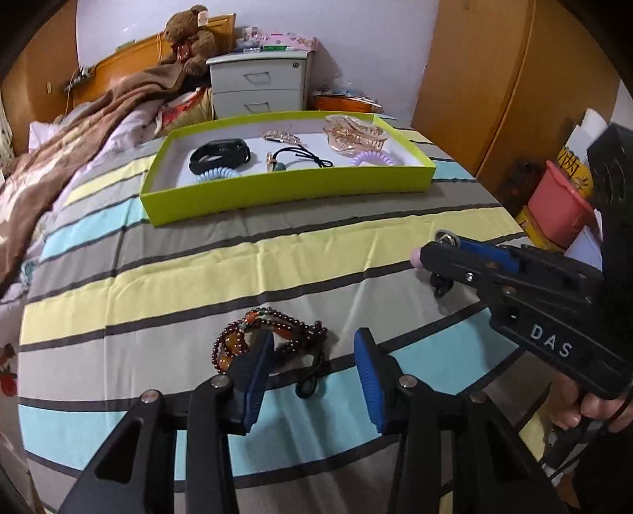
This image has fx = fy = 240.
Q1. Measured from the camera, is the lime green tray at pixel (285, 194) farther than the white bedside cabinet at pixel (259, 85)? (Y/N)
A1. N.

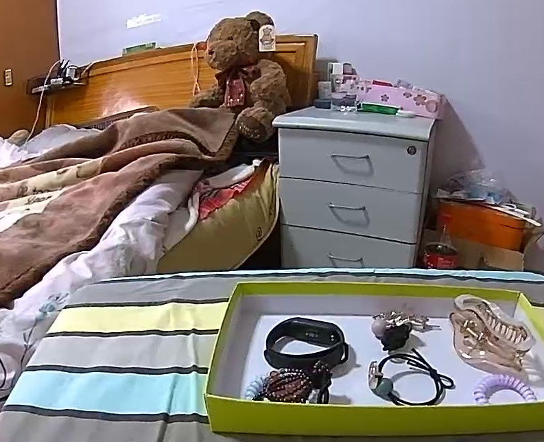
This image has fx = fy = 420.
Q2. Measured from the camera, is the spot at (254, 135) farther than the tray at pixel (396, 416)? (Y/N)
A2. Y.

